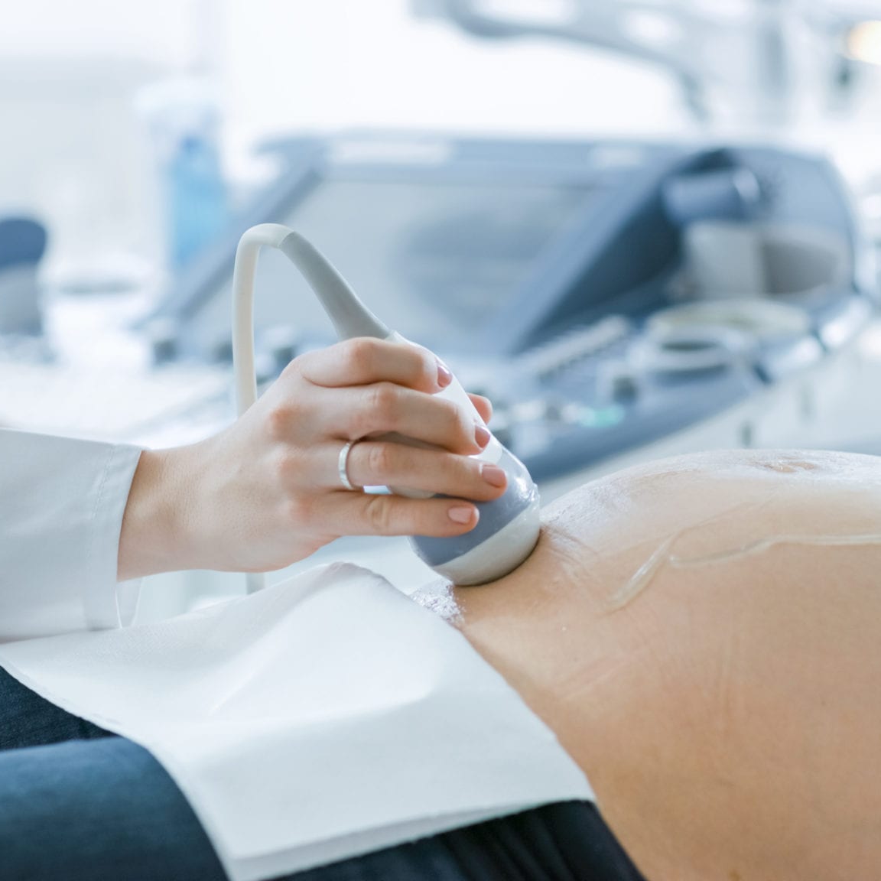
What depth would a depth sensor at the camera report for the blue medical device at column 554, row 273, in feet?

5 ft

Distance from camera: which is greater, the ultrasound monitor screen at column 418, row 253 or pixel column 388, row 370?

The ultrasound monitor screen at column 418, row 253

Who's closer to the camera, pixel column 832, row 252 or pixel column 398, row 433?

Pixel column 398, row 433

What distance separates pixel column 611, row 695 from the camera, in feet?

3 ft

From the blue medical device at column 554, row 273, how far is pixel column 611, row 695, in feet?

2 ft

